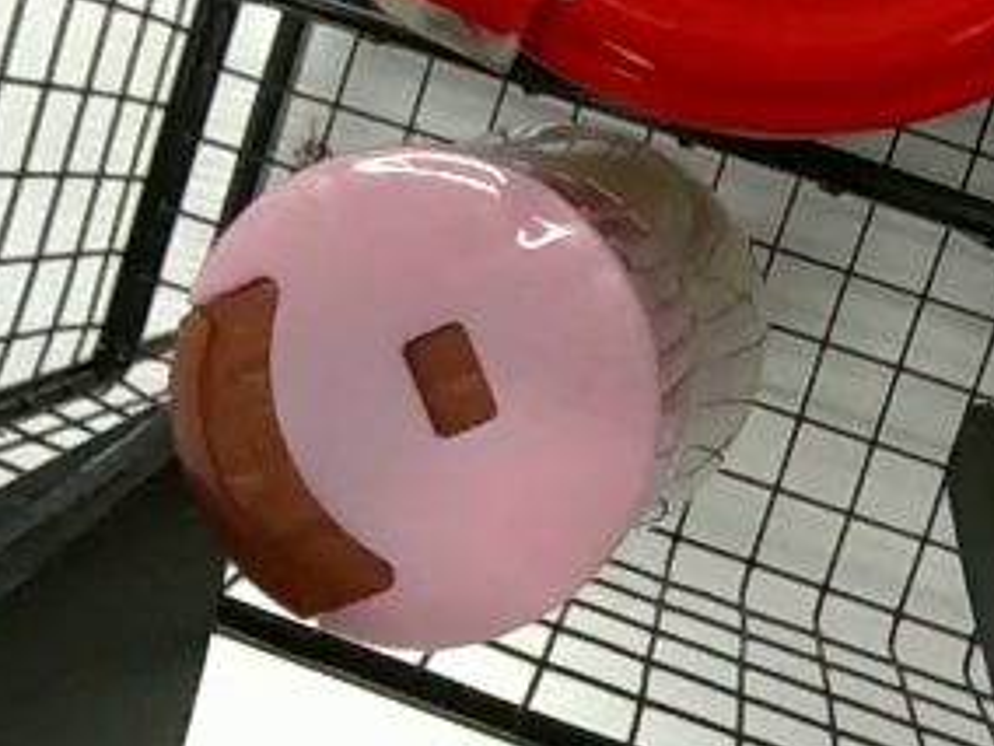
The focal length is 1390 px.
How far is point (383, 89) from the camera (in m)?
0.271
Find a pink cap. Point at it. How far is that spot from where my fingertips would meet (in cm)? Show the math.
Where the fingertips would meet: at (586, 436), depth ≈ 14.9 cm
Pink cap: at (400, 299), depth ≈ 11.6 cm
Forward = object depth - fingertip depth = 11.6 - 14.9 = -3.3 cm
Right of the fingertips ≈ -1.6 cm
Down from the fingertips ≈ -1.6 cm
Distance = sqrt(forward^2 + right^2 + down^2) = sqrt((-3.3)^2 + (-1.6)^2 + (-1.6)^2) = 4.0 cm
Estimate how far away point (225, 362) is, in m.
0.119
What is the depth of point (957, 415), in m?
0.262
